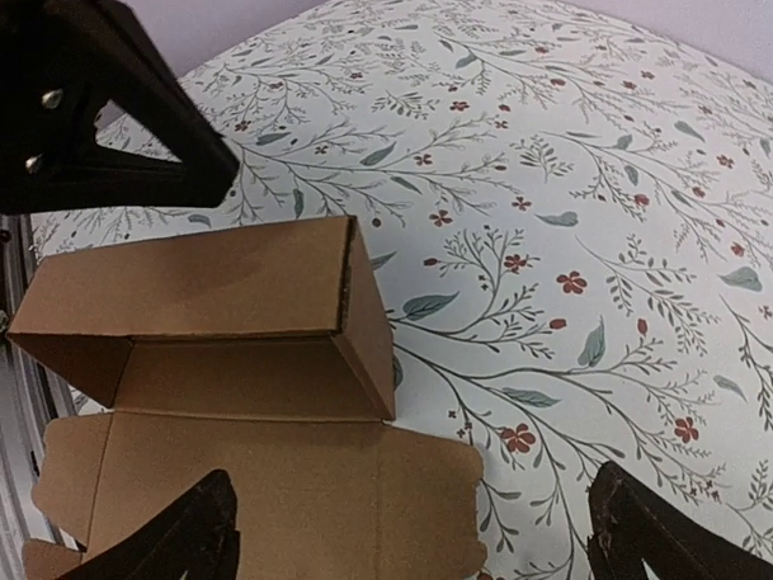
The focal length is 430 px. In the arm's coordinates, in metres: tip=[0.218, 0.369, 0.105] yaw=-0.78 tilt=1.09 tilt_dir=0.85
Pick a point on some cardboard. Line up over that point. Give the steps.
Cardboard: pixel (193, 329)
Where the gripper would land: (439, 524)
Offset right in the image: about -0.077 m
Offset up in the image: about 0.055 m
Image right, in the arm's axes = (cos(yaw), sin(yaw)) = (cos(-0.78), sin(-0.78)) = (0.711, -0.703)
Image up, in the arm's axes = (-sin(yaw), cos(yaw)) = (0.703, 0.711)
Move = offset right * image right + offset up * image up = -0.077 * (0.711, -0.703) + 0.055 * (0.703, 0.711) = (-0.016, 0.093) m
Goal = tip + move = (0.218, 0.369) + (-0.016, 0.093) = (0.202, 0.462) m
Length of the move = sqrt((-0.016)^2 + 0.093^2) = 0.094 m
Lined up to begin with (within 0.02 m)? 0.094 >= 0.02, so no
